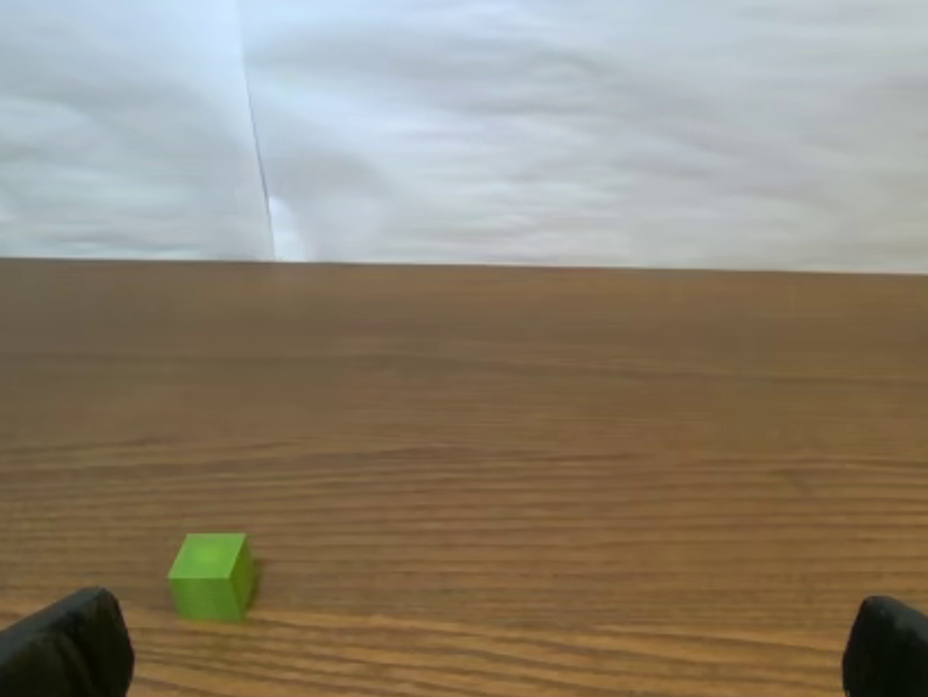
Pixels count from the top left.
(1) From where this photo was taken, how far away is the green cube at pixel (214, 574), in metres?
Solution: 0.307
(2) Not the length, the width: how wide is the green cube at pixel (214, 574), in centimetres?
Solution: 3.6
